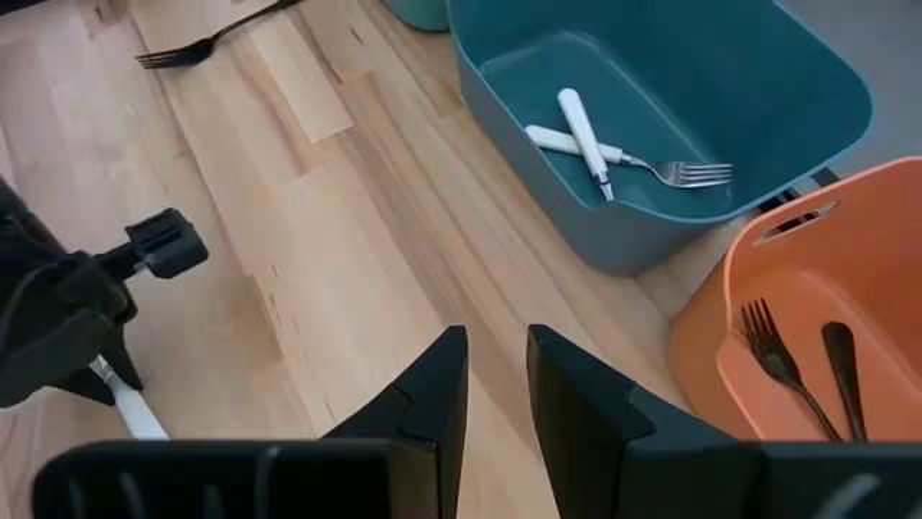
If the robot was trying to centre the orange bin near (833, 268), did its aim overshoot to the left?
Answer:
yes
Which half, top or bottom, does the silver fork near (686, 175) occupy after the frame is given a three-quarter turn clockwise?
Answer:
top
